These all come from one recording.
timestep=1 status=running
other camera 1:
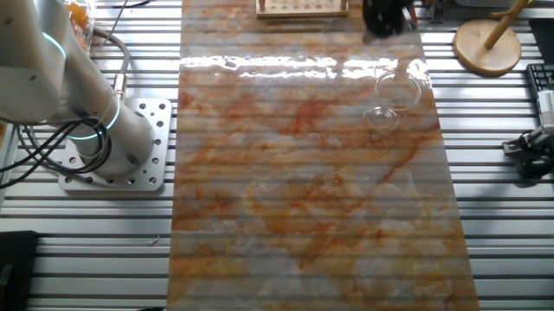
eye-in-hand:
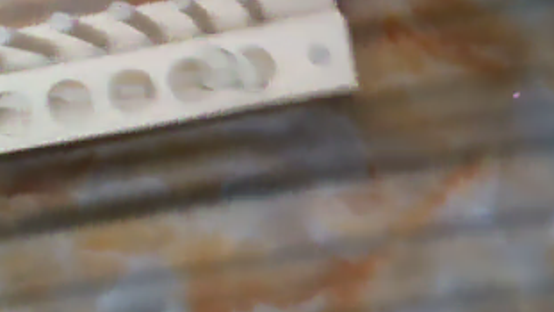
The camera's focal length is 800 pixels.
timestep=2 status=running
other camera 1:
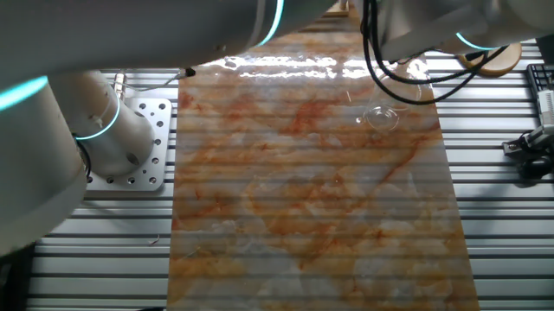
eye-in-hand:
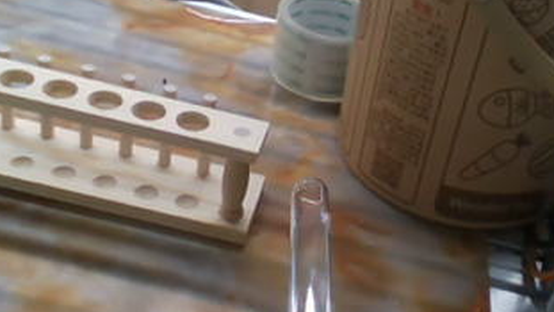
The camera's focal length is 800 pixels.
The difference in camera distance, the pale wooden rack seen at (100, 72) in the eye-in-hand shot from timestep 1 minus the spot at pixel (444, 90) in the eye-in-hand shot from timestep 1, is -7.4 centimeters.
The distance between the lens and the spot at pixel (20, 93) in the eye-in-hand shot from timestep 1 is 38.9 centimeters.
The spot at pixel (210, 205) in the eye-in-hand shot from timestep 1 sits 47.0 centimeters from the camera.
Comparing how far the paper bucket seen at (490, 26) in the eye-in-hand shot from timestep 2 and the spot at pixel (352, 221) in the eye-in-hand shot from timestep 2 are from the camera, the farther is the spot at pixel (352, 221) in the eye-in-hand shot from timestep 2.
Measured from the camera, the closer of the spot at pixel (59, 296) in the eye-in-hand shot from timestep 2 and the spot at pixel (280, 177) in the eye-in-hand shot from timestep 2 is the spot at pixel (59, 296) in the eye-in-hand shot from timestep 2.
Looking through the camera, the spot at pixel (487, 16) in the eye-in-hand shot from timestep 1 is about 45.6 centimeters away.
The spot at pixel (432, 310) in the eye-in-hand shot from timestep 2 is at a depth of 53.2 centimeters.
